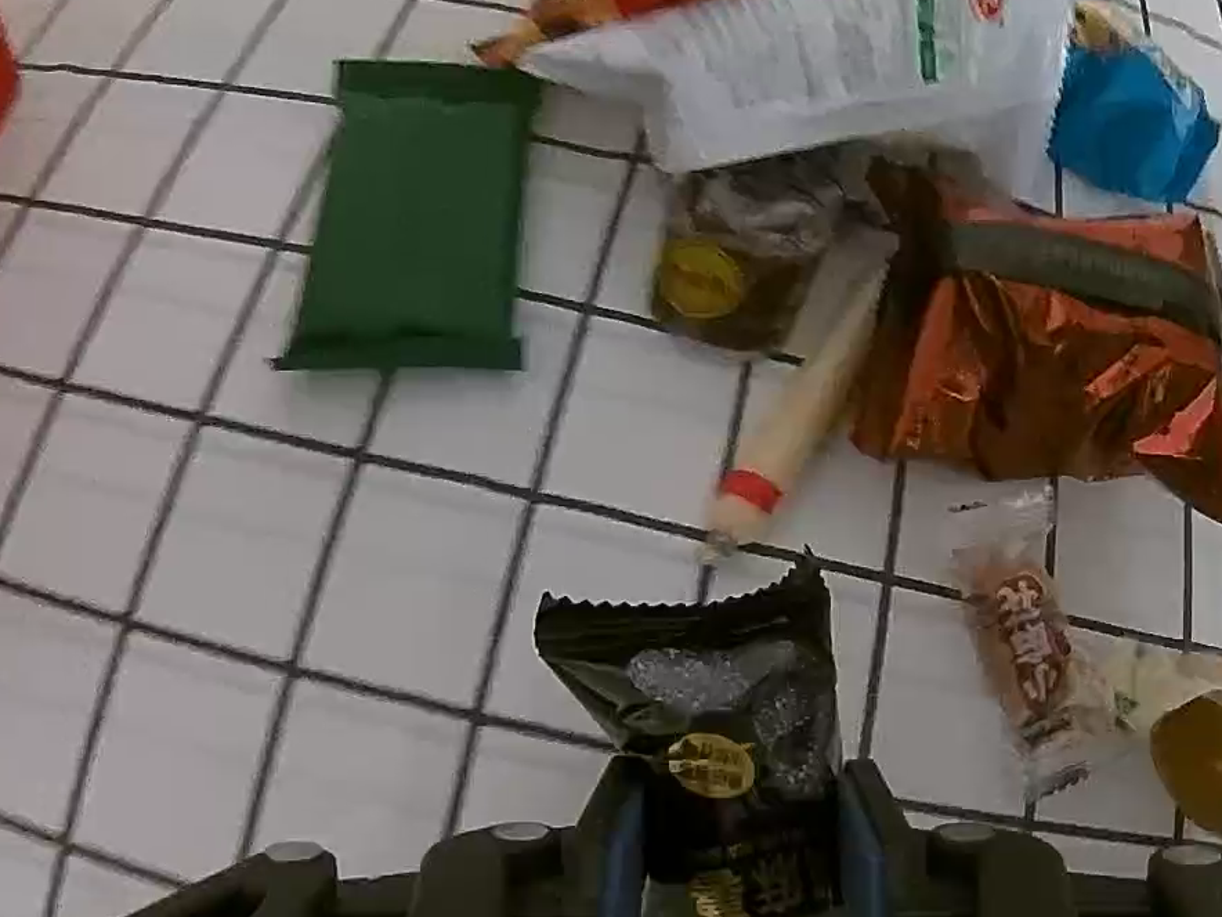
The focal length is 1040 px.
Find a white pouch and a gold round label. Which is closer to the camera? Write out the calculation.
White pouch: pixel (955, 42), depth ≈ 21.8 cm
Gold round label: pixel (709, 765), depth ≈ 12.7 cm
Compare the depths: 12.7 < 21.8
Closer: gold round label
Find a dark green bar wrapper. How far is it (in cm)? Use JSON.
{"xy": [418, 235], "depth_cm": 21.7}
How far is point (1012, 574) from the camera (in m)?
0.220
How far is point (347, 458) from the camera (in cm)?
20.5
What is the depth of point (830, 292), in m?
0.242
